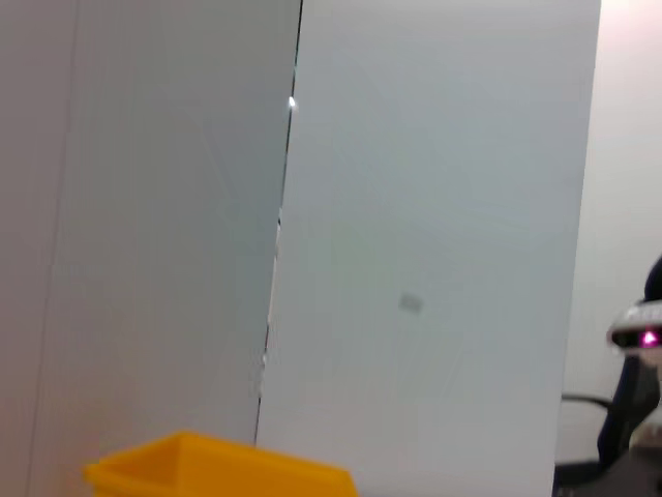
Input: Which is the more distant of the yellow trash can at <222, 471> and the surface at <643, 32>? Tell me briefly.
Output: That's the surface at <643, 32>.
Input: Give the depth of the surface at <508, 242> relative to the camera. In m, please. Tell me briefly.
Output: 0.823 m, roughly.
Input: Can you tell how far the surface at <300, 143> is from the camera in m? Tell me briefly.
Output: Approximately 0.894 m.
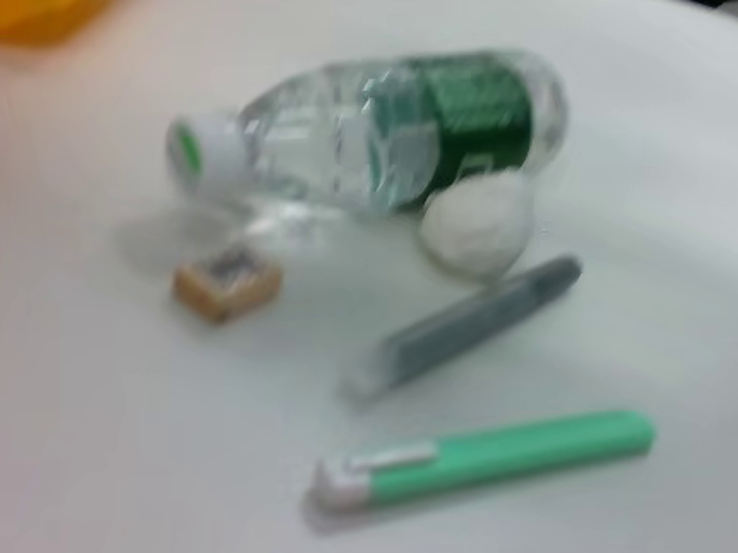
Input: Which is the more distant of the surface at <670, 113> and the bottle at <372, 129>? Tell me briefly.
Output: That's the surface at <670, 113>.
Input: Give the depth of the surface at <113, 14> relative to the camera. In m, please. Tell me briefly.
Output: 0.517 m, roughly.
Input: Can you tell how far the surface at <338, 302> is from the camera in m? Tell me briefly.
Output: Approximately 0.380 m.
